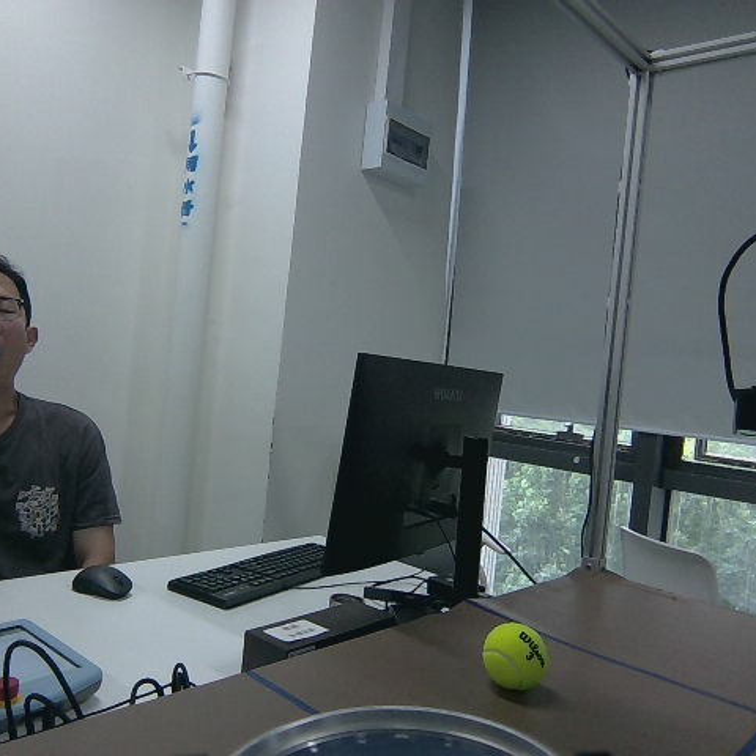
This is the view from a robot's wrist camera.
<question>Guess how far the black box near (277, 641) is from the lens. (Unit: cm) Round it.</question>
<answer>93 centimetres or so.</answer>
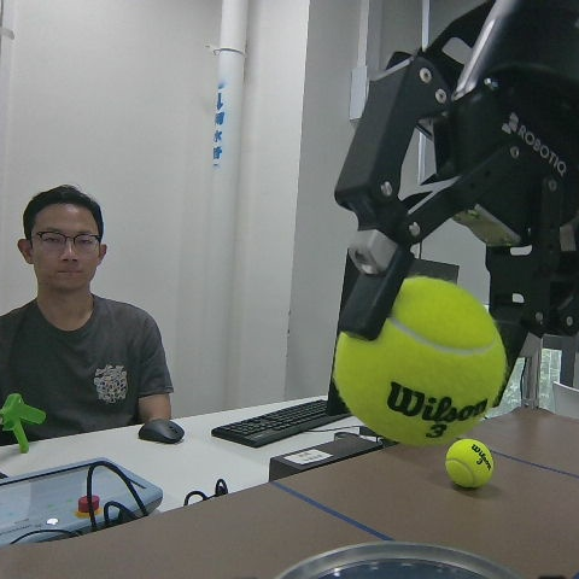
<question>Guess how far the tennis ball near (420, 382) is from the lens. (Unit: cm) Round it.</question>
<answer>20 centimetres or so.</answer>
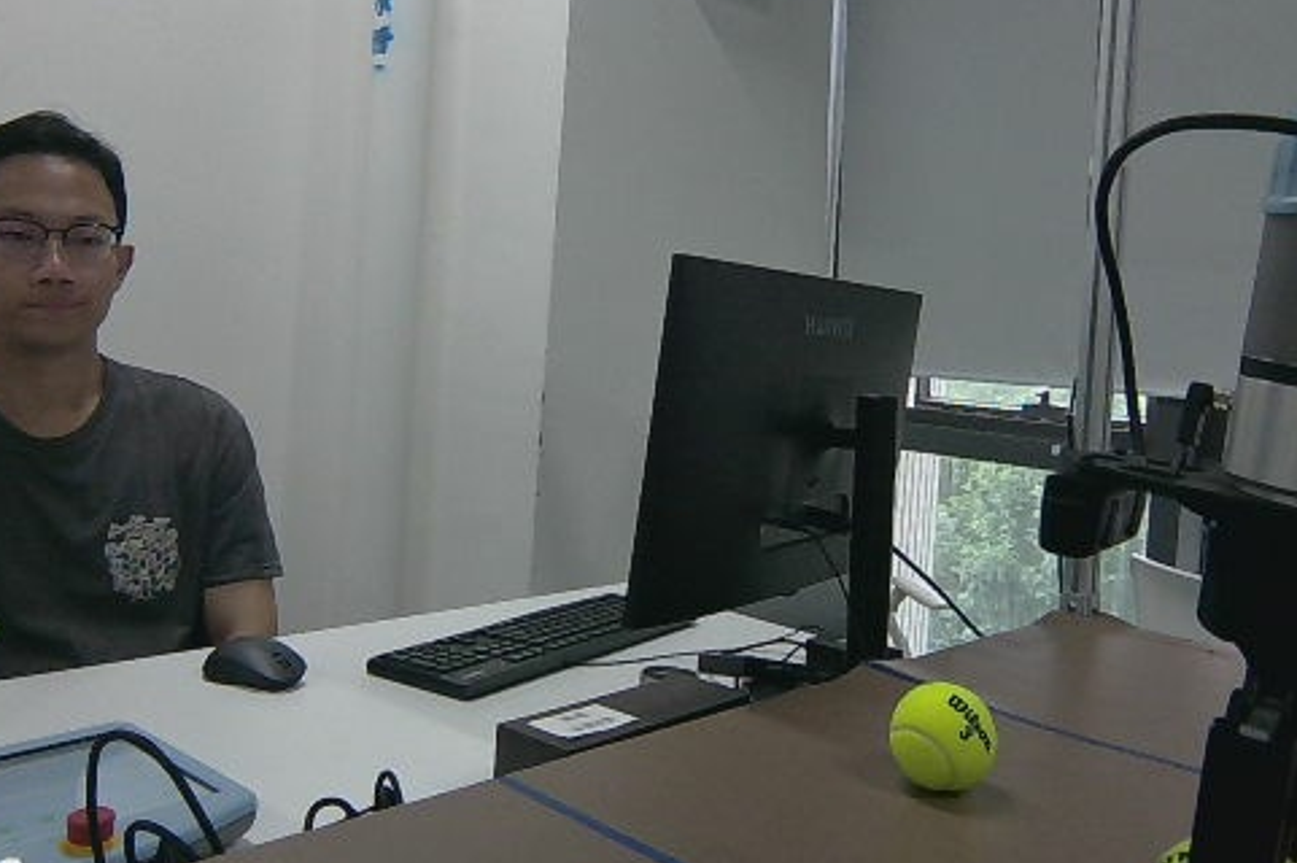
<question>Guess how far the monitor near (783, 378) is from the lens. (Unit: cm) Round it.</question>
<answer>118 centimetres or so.</answer>
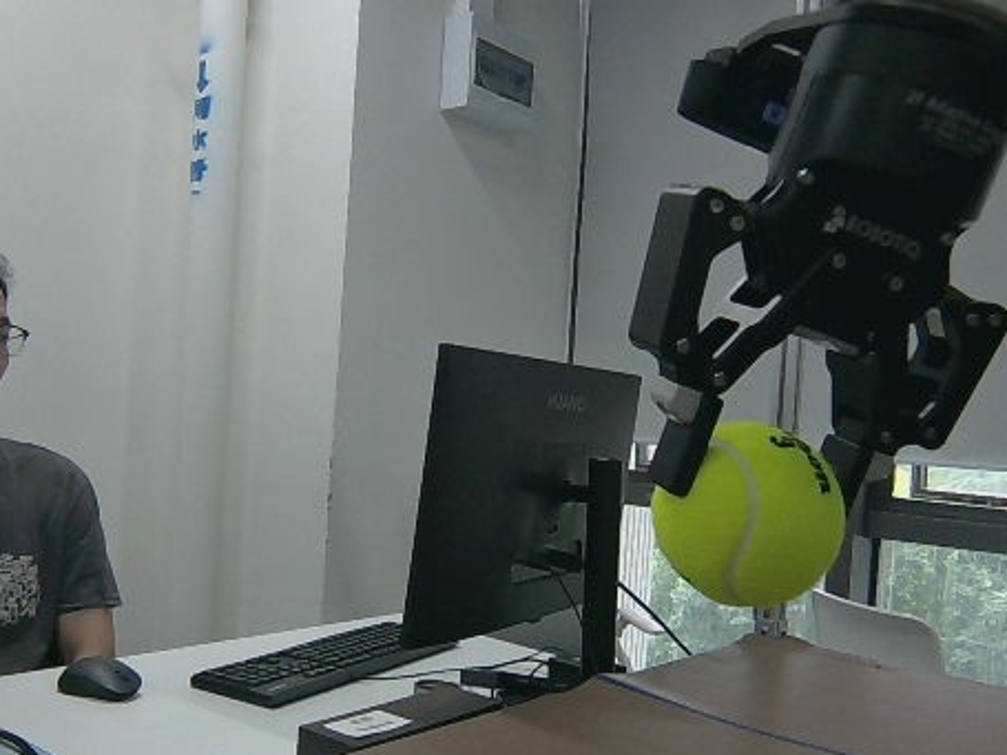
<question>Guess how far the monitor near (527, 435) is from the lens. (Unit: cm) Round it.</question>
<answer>119 centimetres or so.</answer>
